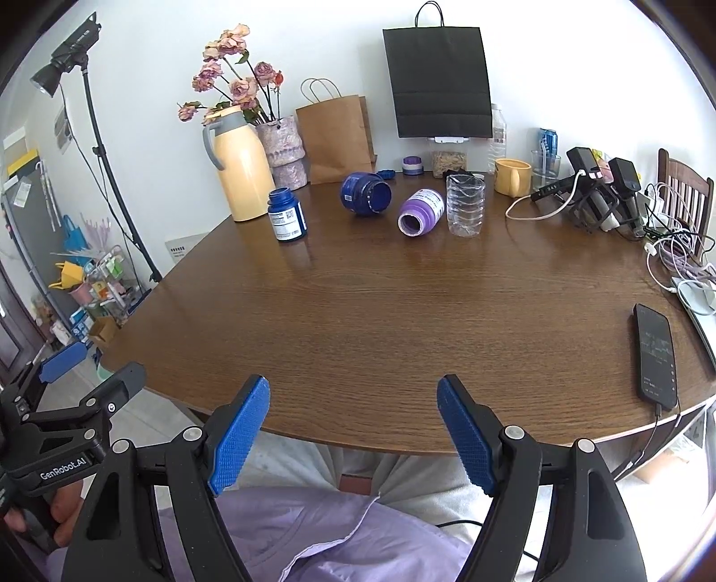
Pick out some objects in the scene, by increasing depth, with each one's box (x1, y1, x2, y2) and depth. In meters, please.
1. clear plastic bottle: [447, 172, 485, 237]; 0.383 m
2. purple bottle: [398, 188, 445, 237]; 0.408 m
3. blue pill bottle: [268, 187, 307, 242]; 0.477 m
4. dark blue jar: [340, 172, 392, 216]; 0.487 m
5. yellow mug: [494, 158, 532, 198]; 0.493 m
6. clear plastic cup: [532, 150, 561, 191]; 0.532 m
7. blue can: [537, 128, 558, 158]; 0.541 m
8. yellow thermos jug: [203, 106, 275, 222]; 0.543 m
9. clear plastic bottle: [488, 103, 507, 173]; 0.621 m
10. brown paper bag: [296, 79, 376, 184]; 0.686 m
11. flower vase: [256, 116, 307, 190]; 0.689 m

